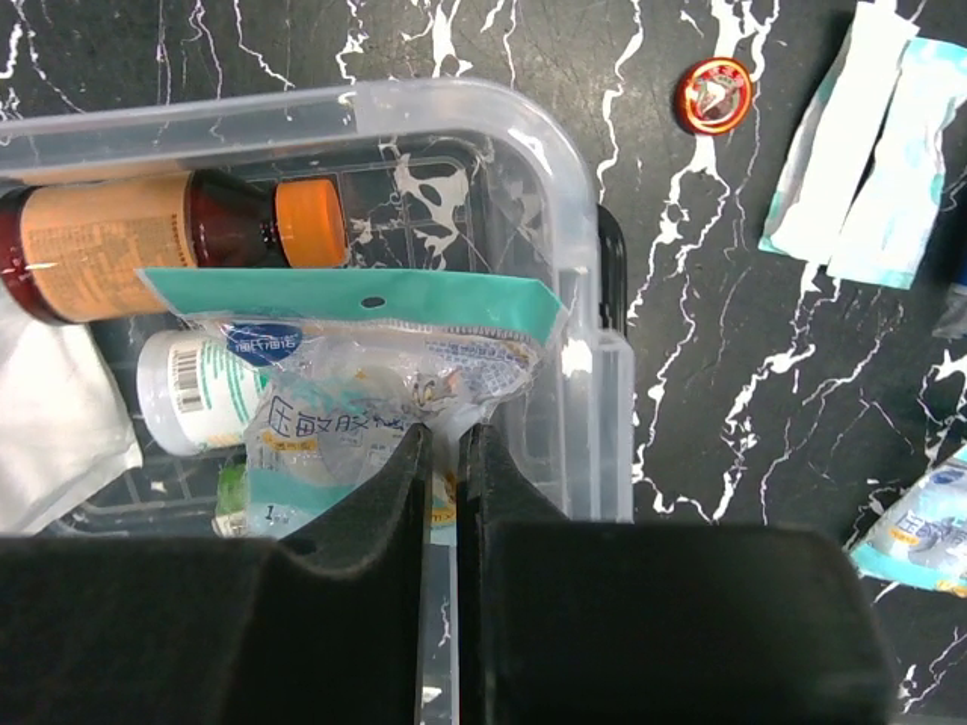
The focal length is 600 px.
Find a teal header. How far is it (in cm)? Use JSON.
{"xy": [364, 293], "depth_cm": 11.7}
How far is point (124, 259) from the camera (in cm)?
17.7
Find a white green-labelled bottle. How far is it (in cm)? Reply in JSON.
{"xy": [174, 396], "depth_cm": 19.3}
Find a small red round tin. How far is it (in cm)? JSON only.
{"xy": [713, 94], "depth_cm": 21.0}
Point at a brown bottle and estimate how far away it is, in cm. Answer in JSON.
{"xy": [138, 249], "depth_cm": 17.6}
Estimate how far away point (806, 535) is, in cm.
3.4
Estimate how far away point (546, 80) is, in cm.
21.0
